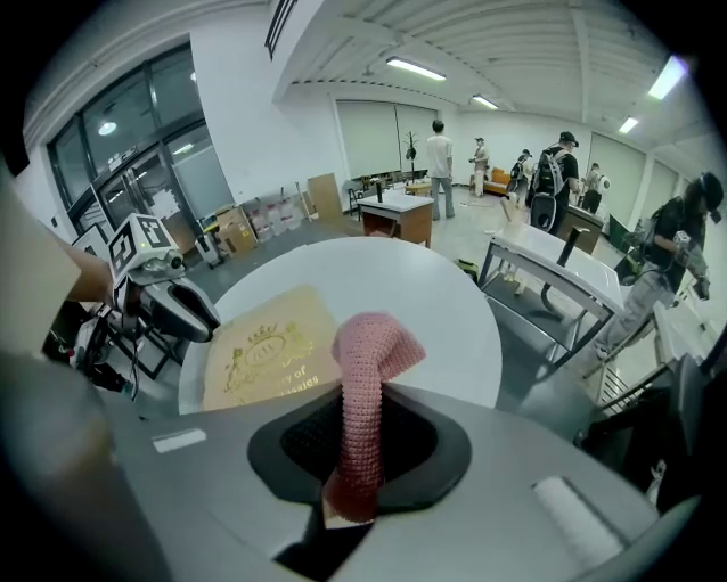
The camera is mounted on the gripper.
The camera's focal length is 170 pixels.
Query: depth from camera for the cloth at <368, 354>
Use cm.
Result: 8 centimetres
Query: depth from camera for the book at <267, 359>
Use cm.
Result: 14 centimetres
Query: depth from camera for pixel <374, 280>
Use cm.
Result: 29 centimetres
Query: depth from camera for pixel <287, 218>
Use cm.
Result: 284 centimetres
